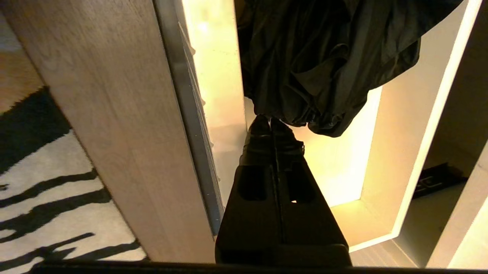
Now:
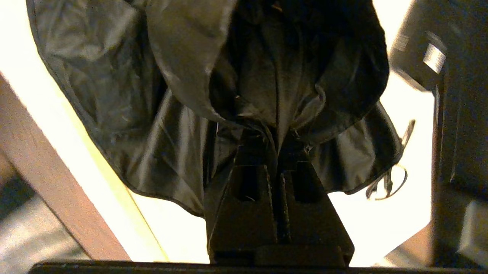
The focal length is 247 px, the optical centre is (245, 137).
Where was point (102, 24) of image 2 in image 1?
out of view
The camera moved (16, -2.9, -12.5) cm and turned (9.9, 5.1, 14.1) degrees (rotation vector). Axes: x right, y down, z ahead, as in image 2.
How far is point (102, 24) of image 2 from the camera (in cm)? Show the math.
Match in image 1: out of view, so can't triangulate
Depth by eye ≈ 19.8 cm
